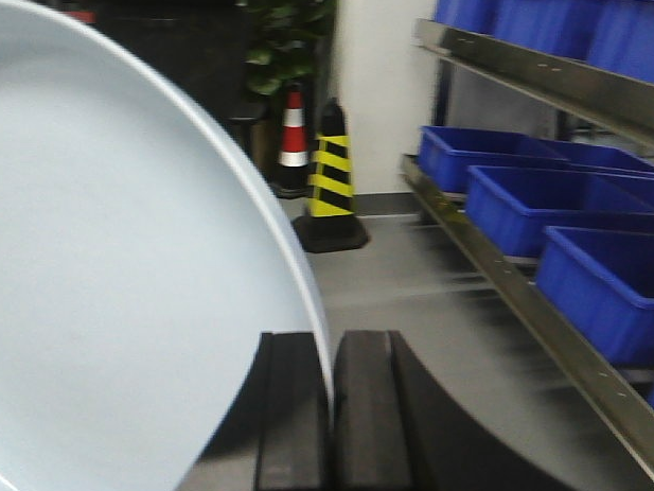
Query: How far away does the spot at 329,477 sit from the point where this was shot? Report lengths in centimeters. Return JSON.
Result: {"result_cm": 7.8}
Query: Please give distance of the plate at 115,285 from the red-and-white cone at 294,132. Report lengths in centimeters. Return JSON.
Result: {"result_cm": 244.9}
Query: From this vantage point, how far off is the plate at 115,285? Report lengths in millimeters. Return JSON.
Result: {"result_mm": 157}
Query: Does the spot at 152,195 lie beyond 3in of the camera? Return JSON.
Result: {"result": true}
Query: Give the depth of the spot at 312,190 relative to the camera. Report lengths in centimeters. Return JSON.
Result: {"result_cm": 218.5}
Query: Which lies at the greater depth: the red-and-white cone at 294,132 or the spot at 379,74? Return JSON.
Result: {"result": "red-and-white cone at 294,132"}
